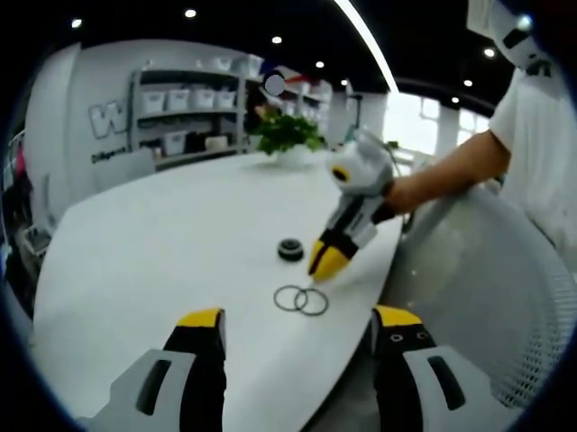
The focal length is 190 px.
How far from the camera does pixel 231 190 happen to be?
2.008ft

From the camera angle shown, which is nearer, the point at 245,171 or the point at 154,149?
the point at 245,171

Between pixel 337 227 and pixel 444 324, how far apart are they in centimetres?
20.1

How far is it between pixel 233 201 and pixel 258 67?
116.12 inches

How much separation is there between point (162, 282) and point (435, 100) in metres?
5.752

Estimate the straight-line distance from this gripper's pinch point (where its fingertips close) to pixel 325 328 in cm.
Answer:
10.9

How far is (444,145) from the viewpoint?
3.410 m

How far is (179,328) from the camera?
74mm

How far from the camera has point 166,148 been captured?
6.040 ft

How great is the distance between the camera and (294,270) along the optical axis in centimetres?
28.7

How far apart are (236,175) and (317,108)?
13.377 ft

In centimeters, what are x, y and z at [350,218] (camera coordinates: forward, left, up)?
(26.0, -7.8, 0.5)

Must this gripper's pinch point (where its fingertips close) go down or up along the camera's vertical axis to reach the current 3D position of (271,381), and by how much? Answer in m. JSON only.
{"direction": "down", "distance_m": 0.094}

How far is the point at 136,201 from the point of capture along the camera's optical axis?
507 millimetres

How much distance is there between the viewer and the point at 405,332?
2.83 inches

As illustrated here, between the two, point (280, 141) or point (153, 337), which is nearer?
point (153, 337)

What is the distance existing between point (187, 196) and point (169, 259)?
332mm

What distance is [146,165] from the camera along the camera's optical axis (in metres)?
0.929

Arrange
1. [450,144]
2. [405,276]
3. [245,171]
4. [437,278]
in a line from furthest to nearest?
[450,144] → [245,171] → [405,276] → [437,278]

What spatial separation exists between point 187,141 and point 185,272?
95.61 inches

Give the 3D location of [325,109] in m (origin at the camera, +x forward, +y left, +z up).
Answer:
(4.138, -0.762, 2.788)

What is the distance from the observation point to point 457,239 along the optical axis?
0.687ft

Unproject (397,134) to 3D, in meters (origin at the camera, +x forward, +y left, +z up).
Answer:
(4.088, -2.659, 2.258)

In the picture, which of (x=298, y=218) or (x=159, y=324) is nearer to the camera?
(x=159, y=324)

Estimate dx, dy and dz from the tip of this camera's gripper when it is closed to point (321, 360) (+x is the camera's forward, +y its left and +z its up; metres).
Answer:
(0.043, -0.024, -0.084)

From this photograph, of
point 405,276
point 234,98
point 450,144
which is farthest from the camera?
point 450,144

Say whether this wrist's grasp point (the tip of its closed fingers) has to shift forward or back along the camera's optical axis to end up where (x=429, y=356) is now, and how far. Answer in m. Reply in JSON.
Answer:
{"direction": "back", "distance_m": 0.067}
